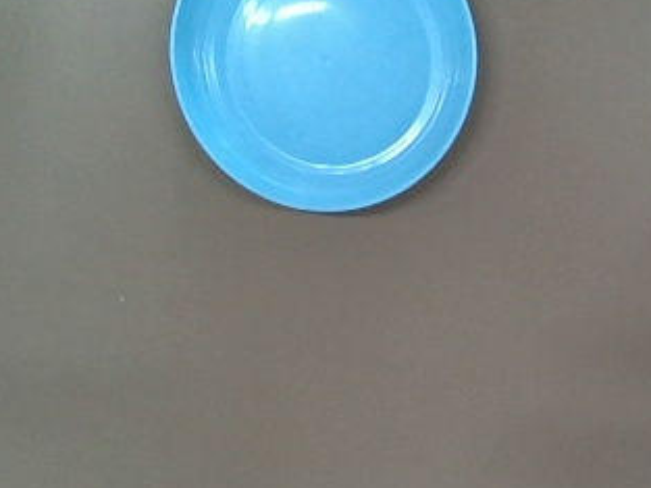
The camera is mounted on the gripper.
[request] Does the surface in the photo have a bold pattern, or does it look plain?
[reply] The surface looks plain, without any bold pattern.
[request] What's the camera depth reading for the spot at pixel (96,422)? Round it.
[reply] 0.62 meters
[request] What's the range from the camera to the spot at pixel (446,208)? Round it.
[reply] 0.56 meters
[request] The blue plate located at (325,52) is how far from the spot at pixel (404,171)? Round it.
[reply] 0.09 meters
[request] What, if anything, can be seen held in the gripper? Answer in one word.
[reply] Nothing
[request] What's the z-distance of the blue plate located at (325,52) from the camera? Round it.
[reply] 0.55 meters
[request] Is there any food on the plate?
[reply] No, it looks empty.
